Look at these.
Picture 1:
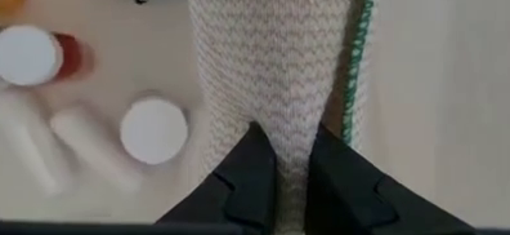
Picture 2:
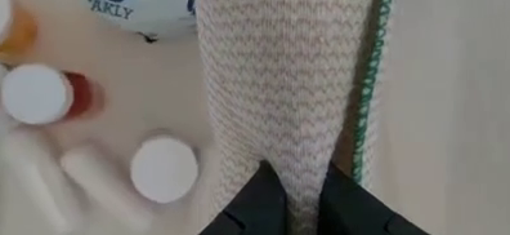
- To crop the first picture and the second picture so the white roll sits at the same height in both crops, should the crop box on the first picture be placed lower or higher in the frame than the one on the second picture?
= higher
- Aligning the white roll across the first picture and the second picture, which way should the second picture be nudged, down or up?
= up
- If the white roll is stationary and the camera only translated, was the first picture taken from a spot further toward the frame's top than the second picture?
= no
